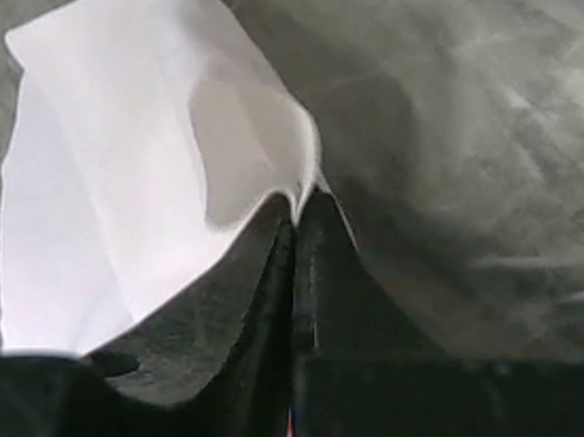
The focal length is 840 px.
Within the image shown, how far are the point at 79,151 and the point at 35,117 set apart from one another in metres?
0.022

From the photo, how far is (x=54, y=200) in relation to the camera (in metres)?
0.228

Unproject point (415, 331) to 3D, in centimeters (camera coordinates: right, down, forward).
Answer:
(1.3, 1.1, 8.7)

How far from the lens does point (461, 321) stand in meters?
0.142

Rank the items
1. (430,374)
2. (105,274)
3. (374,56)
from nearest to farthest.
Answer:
(430,374)
(374,56)
(105,274)

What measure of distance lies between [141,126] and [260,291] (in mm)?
96

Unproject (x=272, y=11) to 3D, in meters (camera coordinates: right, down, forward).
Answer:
(-0.003, -0.037, 0.148)

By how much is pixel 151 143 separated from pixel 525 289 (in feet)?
0.297

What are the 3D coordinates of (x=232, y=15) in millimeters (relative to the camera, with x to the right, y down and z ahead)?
(-11, -38, 156)

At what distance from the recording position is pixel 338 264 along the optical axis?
0.109 metres

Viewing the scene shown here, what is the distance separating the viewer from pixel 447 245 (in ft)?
0.454

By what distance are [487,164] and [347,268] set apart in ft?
0.111

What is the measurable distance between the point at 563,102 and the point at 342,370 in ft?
0.297

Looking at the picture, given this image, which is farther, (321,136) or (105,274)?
(105,274)

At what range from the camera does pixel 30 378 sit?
0.035m

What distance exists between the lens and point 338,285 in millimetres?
101

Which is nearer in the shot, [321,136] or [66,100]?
[321,136]

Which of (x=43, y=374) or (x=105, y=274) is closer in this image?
(x=43, y=374)

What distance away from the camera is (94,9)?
18.2cm

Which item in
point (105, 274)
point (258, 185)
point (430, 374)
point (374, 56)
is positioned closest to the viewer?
point (430, 374)

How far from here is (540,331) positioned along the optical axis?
13.1 cm

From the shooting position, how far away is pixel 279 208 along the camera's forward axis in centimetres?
13.3
